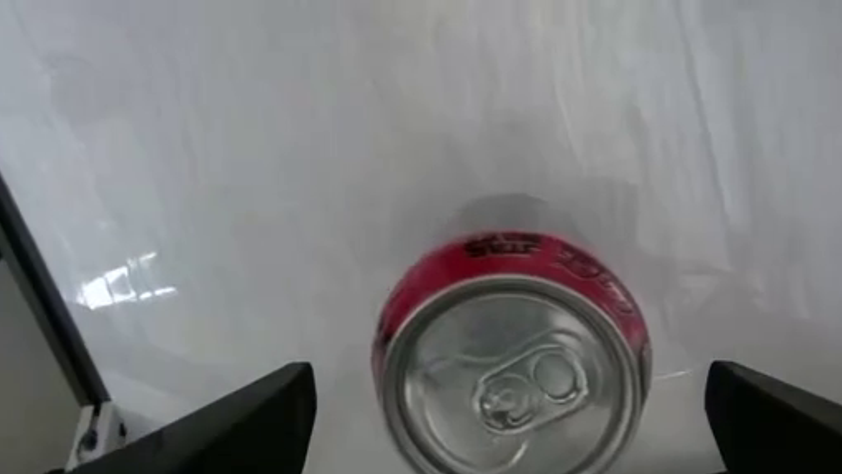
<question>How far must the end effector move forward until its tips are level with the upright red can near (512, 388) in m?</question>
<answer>0.009</answer>
